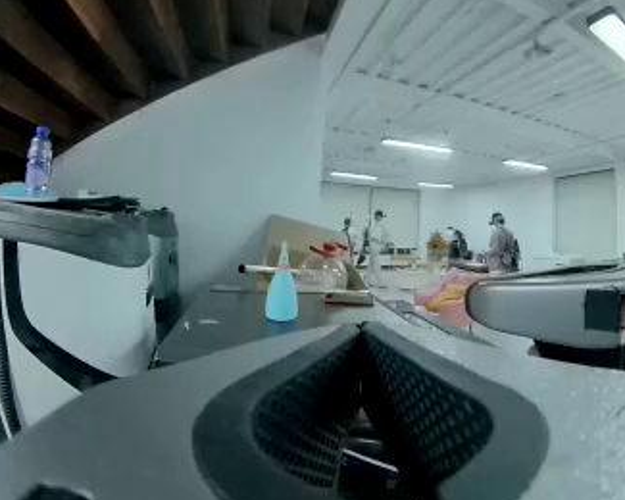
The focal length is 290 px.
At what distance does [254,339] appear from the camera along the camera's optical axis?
0.669m

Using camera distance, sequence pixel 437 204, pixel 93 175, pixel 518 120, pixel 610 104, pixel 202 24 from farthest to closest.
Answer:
pixel 437 204, pixel 518 120, pixel 610 104, pixel 93 175, pixel 202 24

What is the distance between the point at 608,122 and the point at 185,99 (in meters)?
4.960

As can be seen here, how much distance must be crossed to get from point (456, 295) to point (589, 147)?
11.286 ft

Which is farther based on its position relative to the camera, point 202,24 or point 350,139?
point 350,139

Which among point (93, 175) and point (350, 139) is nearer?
point (93, 175)

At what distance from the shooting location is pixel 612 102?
6.468 ft

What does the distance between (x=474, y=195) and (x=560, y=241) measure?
186.2cm

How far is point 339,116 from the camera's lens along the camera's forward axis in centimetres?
382.5

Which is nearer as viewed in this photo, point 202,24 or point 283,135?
point 202,24

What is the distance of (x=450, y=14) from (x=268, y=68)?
1.454m

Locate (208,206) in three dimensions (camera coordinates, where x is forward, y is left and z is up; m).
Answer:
(1.894, 0.691, 0.266)

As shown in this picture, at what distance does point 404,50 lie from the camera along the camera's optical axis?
6.810ft

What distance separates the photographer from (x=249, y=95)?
1835 mm

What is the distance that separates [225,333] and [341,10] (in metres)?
1.837

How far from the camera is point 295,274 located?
1.534 meters

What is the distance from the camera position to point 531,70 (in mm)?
1881

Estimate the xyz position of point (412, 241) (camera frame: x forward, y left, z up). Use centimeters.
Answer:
(531.8, -188.1, 11.7)

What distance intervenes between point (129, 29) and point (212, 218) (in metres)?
1.211

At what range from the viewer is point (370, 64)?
240.4cm

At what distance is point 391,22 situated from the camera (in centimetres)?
172.3

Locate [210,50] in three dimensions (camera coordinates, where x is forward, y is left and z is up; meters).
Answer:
(1.557, 0.711, 1.234)

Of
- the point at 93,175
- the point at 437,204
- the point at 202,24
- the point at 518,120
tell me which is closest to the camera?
the point at 202,24
